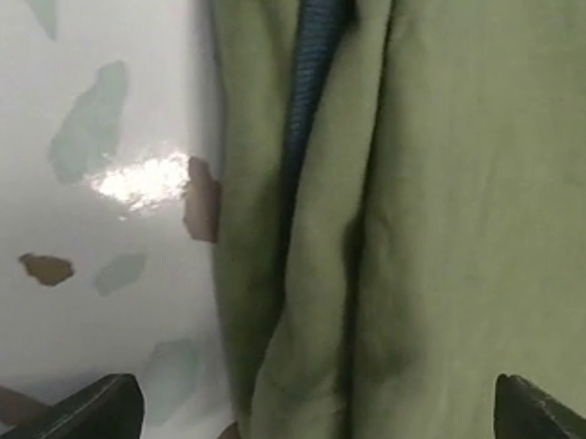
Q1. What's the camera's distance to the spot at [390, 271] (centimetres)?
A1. around 15.1 cm

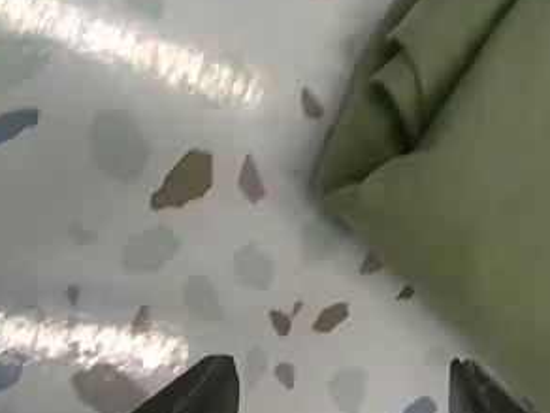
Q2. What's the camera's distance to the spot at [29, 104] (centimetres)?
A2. around 17.6 cm

